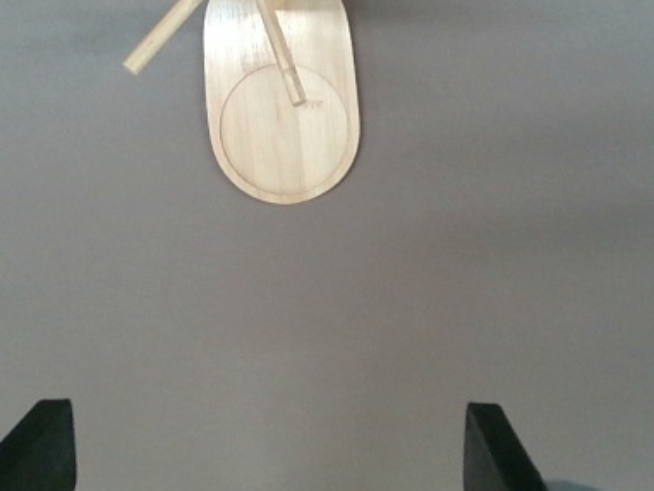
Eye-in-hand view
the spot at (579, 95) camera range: 60.0 cm
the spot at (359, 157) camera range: 61.6 cm
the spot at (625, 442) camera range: 68.6 cm
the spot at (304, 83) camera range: 59.1 cm
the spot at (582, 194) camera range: 62.3 cm
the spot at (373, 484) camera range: 70.2 cm
